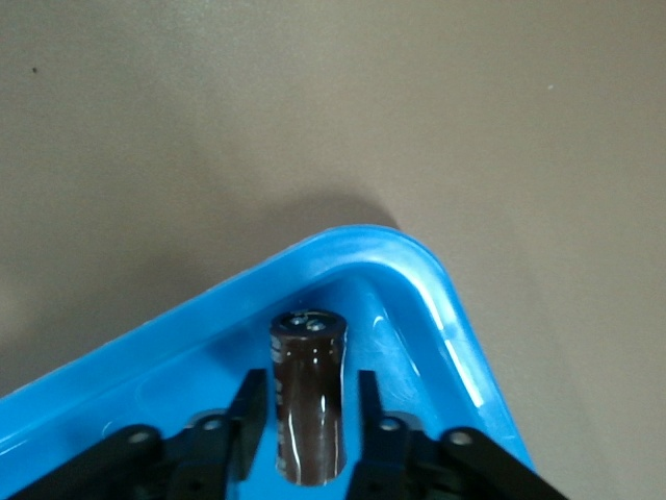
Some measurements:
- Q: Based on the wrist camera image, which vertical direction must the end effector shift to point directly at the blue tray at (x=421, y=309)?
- Up.
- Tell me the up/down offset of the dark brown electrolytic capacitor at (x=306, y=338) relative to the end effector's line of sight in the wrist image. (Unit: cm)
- Up 4.0 cm.
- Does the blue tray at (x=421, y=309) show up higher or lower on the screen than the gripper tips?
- Higher.
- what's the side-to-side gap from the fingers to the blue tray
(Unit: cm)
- Right 4.1 cm.
